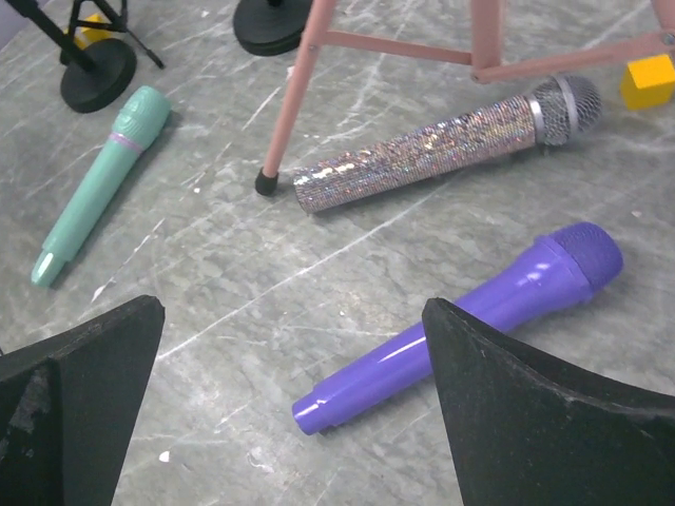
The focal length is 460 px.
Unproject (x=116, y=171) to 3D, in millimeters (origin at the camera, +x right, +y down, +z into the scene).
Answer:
(-231, -85, 460)

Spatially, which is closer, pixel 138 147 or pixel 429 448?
pixel 429 448

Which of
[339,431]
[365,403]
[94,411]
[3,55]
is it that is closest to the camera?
[94,411]

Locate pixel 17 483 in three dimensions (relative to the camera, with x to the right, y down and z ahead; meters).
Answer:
(-0.055, 0.040, 0.075)

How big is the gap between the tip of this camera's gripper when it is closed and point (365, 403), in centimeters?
18.2

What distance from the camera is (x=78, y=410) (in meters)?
0.095

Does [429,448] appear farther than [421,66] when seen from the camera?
No

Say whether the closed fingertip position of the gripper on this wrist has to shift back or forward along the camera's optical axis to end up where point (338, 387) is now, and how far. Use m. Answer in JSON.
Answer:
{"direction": "forward", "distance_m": 0.162}

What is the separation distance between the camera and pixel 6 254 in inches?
19.52

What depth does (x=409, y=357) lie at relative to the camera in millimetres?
302

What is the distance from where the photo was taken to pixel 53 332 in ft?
1.424

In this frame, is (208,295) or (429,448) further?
(208,295)

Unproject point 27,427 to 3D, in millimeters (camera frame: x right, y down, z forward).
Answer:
(-55, 31, 78)

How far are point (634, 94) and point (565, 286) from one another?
0.553ft

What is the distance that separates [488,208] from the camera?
1.181 feet

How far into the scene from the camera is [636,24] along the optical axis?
384mm

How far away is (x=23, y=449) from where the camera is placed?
0.076m

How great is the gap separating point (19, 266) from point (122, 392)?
1.546 feet

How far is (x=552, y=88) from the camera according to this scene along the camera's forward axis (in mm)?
329

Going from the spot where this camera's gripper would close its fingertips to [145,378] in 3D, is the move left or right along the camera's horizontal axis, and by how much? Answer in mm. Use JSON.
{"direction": "left", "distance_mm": 43}

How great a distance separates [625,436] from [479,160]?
0.320m

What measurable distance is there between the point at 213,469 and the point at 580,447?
333 millimetres

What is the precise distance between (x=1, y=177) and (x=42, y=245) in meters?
0.191

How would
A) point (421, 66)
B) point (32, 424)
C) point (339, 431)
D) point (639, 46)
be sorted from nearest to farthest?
point (32, 424)
point (639, 46)
point (339, 431)
point (421, 66)

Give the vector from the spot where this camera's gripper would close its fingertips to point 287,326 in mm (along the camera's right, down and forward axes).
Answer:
(-25, 41, 220)

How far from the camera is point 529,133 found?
33.8cm

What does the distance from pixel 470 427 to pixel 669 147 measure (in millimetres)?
330
